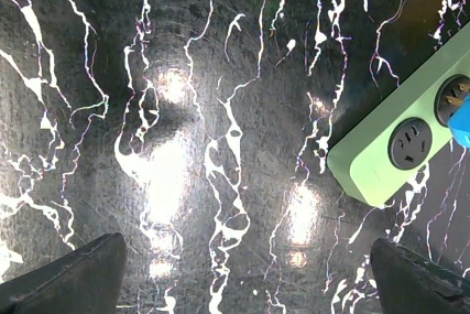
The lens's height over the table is 0.255 metres.
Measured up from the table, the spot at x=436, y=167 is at 0.000 metres.
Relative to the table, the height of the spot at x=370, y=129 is 0.017 metres.
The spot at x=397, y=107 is 0.020 metres above the table.
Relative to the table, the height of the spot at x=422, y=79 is 0.016 metres.
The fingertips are 0.130 metres off the table.
